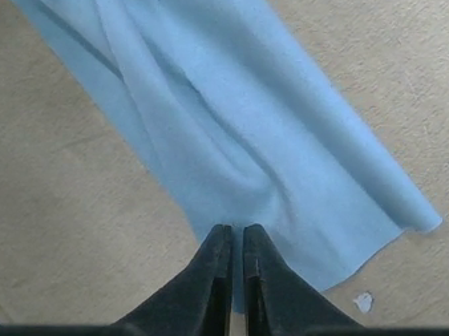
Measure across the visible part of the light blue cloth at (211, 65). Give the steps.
Actual size ≈ 5.6 cm
Edges: (123, 135), (275, 15)
Size in pixels = √((275 − 123)² + (135 − 15)²) = 194 px
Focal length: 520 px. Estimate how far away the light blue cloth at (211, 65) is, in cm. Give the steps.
Distance from the camera = focal length × actual size / size in pixels = 520 × 5.6 / 194 = 15.0 cm
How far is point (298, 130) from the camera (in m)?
0.144
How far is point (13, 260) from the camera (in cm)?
17.0
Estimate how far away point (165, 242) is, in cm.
15.9
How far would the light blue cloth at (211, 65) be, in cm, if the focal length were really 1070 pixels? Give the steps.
Distance from the camera = focal length × actual size / size in pixels = 1070 × 5.6 / 194 = 30.9 cm
